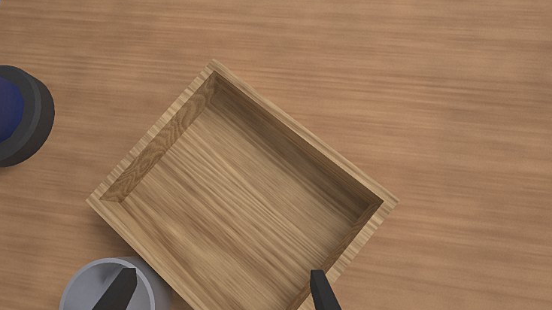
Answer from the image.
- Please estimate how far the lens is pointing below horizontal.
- About 78 degrees
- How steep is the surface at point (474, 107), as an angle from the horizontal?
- About 0 degrees
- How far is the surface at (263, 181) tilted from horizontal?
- About 0 degrees
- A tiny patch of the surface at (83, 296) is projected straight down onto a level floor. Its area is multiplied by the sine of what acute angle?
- About 4 degrees
